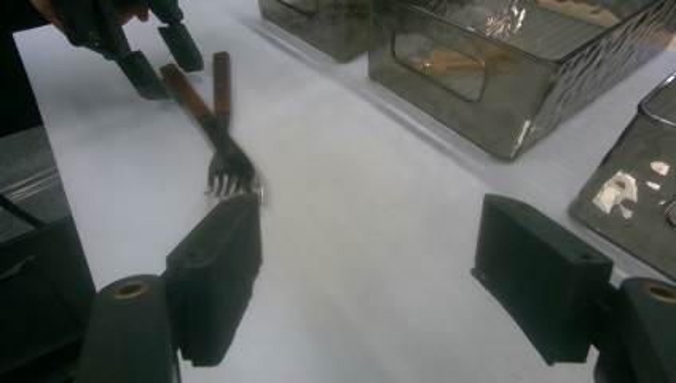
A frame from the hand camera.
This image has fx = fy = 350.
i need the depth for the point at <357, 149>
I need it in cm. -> 25.5 cm
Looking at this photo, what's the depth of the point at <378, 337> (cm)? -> 16.8 cm
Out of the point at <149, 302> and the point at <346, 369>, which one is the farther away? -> The point at <346, 369>
